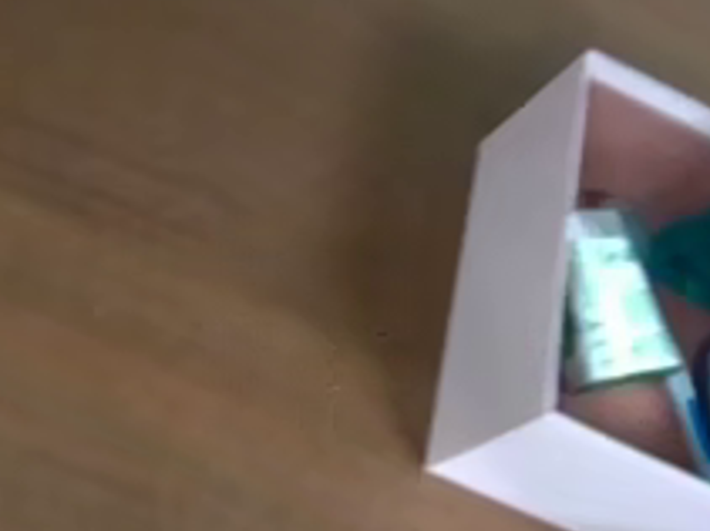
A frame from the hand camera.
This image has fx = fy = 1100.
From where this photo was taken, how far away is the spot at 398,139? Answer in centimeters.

Estimated at 57.6 centimeters.

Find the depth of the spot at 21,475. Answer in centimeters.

The spot at 21,475 sits about 41.5 centimeters away.

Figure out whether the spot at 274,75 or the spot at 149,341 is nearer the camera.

The closer one is the spot at 149,341.

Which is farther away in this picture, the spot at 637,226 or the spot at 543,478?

The spot at 637,226, by depth.

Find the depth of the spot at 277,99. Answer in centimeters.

It's roughly 54.9 centimeters from the lens.

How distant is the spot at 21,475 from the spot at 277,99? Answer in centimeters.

I'd say 23.1 centimeters.

